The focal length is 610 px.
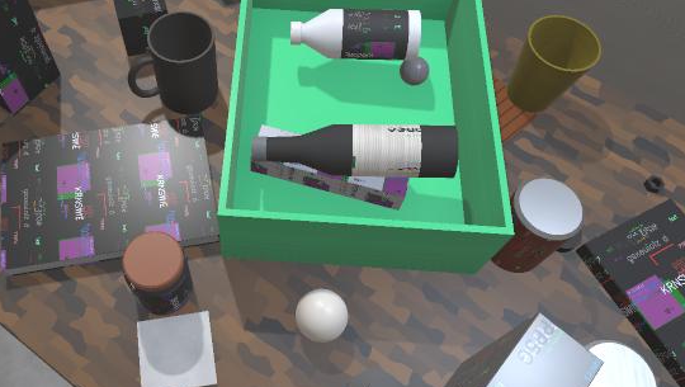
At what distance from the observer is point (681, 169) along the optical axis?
853 millimetres

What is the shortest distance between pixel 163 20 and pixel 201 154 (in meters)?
0.171

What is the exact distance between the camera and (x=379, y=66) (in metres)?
0.863

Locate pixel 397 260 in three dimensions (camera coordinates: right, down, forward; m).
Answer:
(0.061, 0.076, 0.707)

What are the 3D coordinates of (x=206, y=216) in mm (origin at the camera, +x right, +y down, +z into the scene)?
(-161, 27, 702)

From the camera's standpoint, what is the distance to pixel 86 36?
825mm

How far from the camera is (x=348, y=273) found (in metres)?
0.720

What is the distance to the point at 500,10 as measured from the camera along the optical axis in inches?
52.71

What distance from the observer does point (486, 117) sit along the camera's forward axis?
715 mm

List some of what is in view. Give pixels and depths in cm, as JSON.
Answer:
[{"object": "can", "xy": [539, 223], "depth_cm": 65.8}, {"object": "box", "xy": [1, 41], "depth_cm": 66.3}, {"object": "ball", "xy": [414, 71], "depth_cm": 82.3}, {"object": "bottle", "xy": [362, 34], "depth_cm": 77.4}]

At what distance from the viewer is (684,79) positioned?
124.1cm

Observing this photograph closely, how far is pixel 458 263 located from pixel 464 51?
0.283 m

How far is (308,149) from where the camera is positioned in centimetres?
68.9
